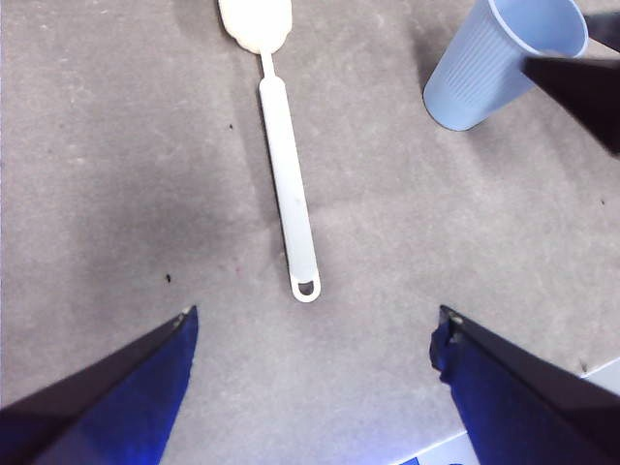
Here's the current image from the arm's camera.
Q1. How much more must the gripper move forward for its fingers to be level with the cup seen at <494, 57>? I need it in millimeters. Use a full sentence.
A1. Projected onto the approach axis, the distance from the fingertips to the cup seen at <494, 57> comes to 216 mm.

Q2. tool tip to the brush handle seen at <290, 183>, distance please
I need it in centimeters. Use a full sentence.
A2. The distance from the fingertips to the brush handle seen at <290, 183> is 18.7 cm.

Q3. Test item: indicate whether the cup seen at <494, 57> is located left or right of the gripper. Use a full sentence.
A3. Relative to my fingers, the cup seen at <494, 57> is on my right.

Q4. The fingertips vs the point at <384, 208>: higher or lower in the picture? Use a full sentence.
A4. In the picture, the fingertips appear lower than the point at <384, 208>.

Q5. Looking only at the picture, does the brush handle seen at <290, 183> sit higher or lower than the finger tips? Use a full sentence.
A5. The brush handle seen at <290, 183> is higher in the picture.

